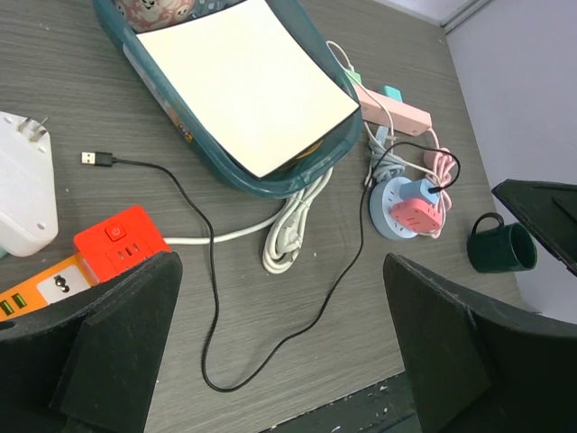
Which is closer to the fingertips of the gripper in this image, the round pale-blue socket at pixel [383, 216] or the white adapter at pixel [22, 194]?
=> The white adapter.
The pink-red plug at pixel [416, 213] is where the white adapter at pixel [22, 194] has to end up. Which way does it move, left or right?
=> Right.
To get the white adapter at pixel [22, 194] over to the pink-red plug at pixel [416, 213], would it have to move closer to the camera or farther from the camera?
=> Farther.
